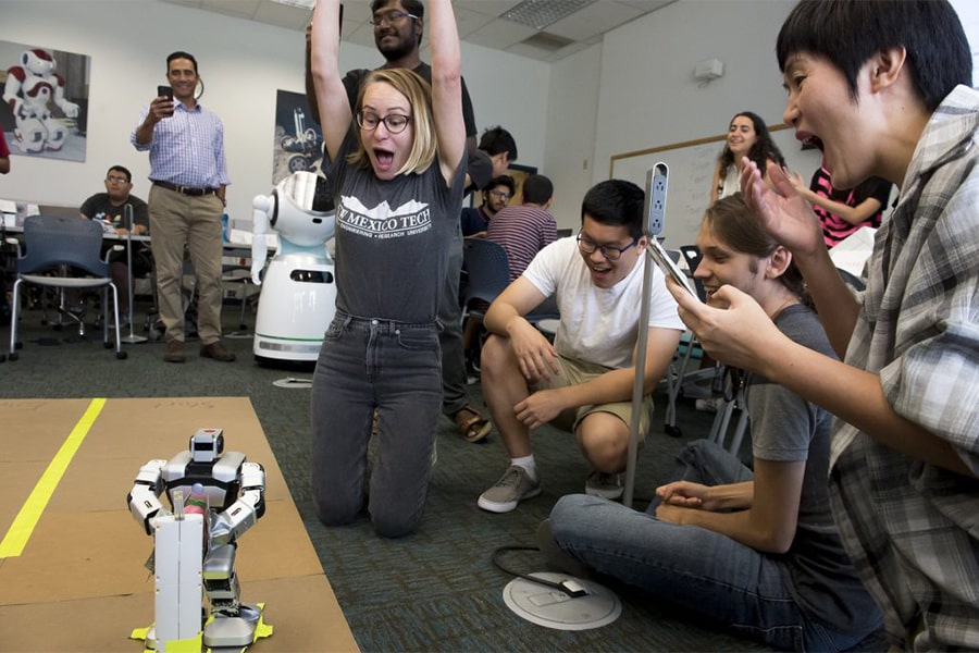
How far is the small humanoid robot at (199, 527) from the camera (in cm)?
87.6
